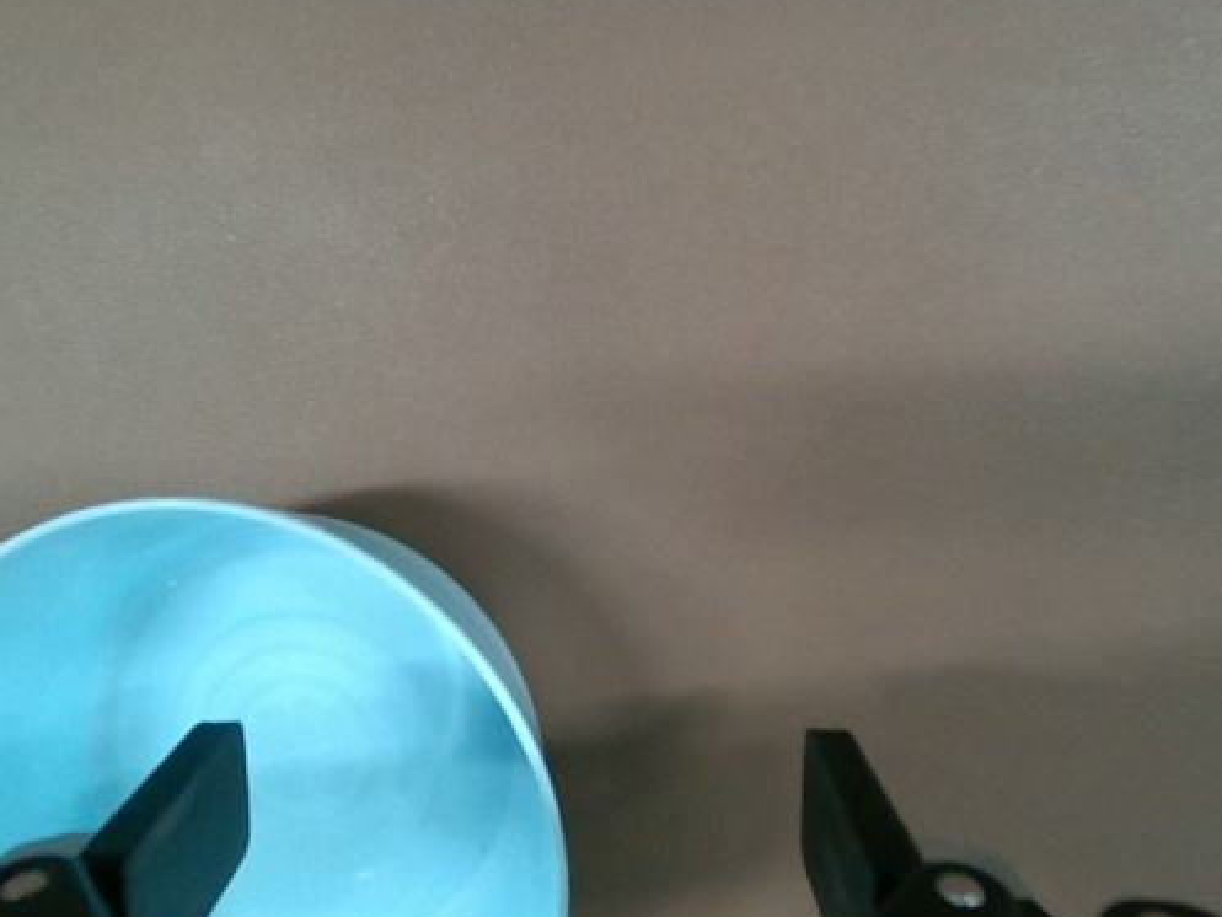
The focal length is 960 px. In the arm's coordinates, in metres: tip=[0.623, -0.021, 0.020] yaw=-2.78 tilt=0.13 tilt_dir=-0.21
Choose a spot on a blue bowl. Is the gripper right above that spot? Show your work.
Blue bowl: pixel (298, 746)
Where the gripper would land: (552, 703)
Error right in the image ≈ -0.051 m
Error up in the image ≈ -0.010 m
Image right, in the arm's axes = (cos(yaw), sin(yaw)) = (cos(-2.78), sin(-2.78)) = (-0.935, -0.354)
Image up, in the arm's axes = (-sin(yaw), cos(yaw)) = (0.354, -0.935)
Move = error right × image right + error up × image up = -0.051 × (-0.935, -0.354) + (-0.010) × (0.354, -0.935) = (0.044, 0.027) m
Target = tip + move = (0.623, -0.021) + (0.044, 0.027) = (0.667, 0.006) m
Length of the move = √(0.044² + 0.027²) = 0.052 m
Lined up (within 0.02 m)? 0.052 ≥ 0.02, so no
